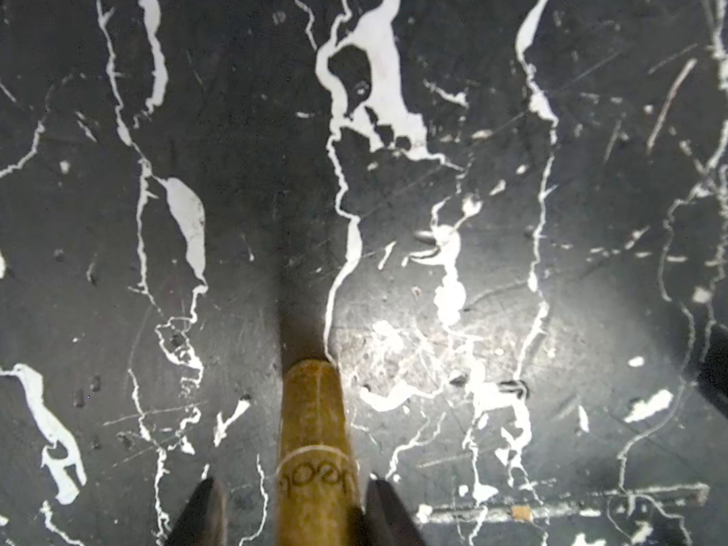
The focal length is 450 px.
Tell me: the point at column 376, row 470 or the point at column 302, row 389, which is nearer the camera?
the point at column 302, row 389
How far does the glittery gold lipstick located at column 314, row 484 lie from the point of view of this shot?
9.4 cm
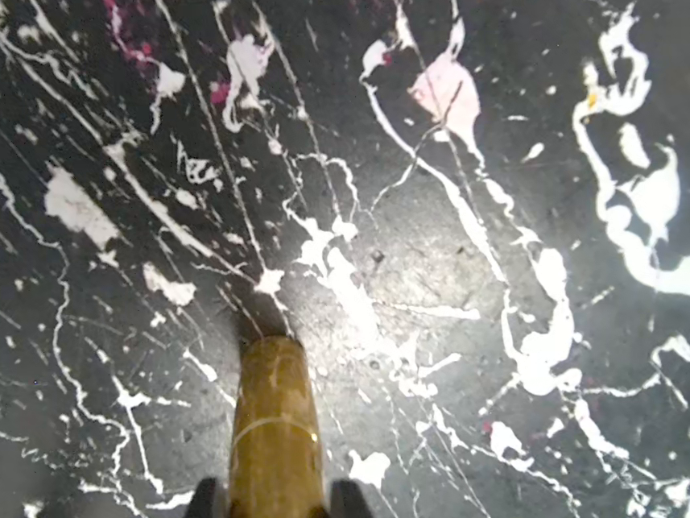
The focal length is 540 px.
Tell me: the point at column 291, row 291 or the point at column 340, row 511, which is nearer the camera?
the point at column 340, row 511
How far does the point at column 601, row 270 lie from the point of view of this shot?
15.2 cm
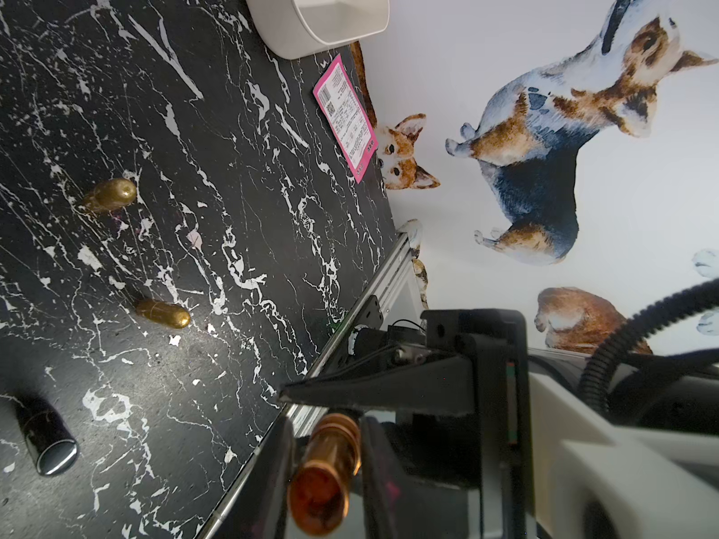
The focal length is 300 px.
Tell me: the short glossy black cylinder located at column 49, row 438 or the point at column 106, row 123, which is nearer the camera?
the short glossy black cylinder located at column 49, row 438
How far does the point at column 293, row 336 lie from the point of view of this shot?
42.9 cm
